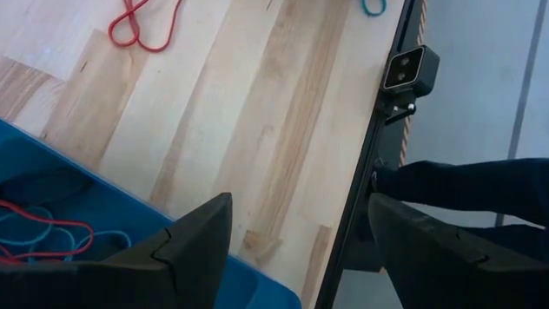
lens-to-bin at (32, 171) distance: 8.0 in.
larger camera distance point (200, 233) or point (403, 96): Point (403, 96).
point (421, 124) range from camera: 59.0 in.
